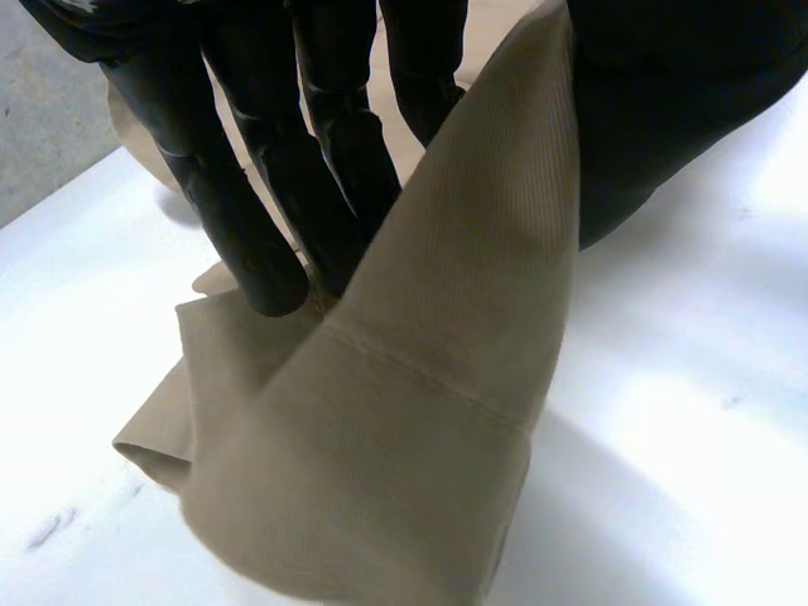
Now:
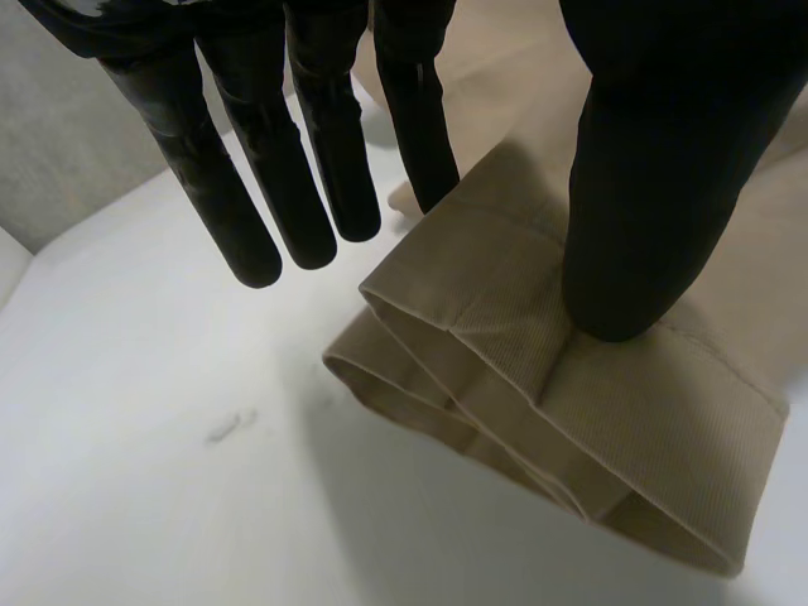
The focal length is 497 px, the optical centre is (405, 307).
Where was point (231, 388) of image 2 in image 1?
[51, 490]
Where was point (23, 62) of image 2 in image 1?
out of view
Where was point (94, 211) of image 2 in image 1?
out of view
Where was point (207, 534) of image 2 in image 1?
out of view
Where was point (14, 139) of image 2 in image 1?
out of view
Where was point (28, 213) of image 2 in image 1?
out of view
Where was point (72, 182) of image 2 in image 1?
out of view
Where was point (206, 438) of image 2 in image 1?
[26, 547]
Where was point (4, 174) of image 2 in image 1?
out of view
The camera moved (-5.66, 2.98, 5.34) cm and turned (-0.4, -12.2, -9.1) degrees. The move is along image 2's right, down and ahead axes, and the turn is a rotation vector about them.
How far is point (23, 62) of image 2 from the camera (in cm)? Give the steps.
In image 1: out of view, so can't triangulate
Estimated depth ~ 57.3 cm
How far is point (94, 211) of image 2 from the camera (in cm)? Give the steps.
In image 1: out of view, so can't triangulate
Estimated depth ~ 67.4 cm
